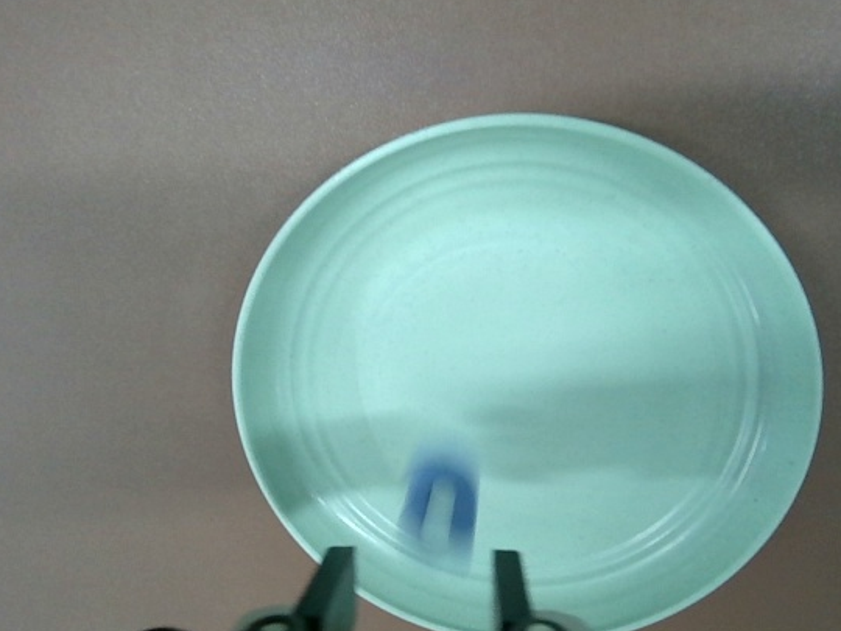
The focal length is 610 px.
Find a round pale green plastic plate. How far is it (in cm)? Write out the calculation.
Pixel: (528, 292)
Edge pixels: (233, 384), (819, 368)
Size in the image = sqrt((819 - 233)^2 + (384 - 368)^2) = 586 px
True size ≈ 19.5 cm
Distance from the camera = focal length * true size / size in the image = 610 * 19.5 / 586 = 20.3 cm
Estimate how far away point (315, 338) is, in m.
0.224
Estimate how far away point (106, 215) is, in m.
0.226
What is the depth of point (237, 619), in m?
0.299
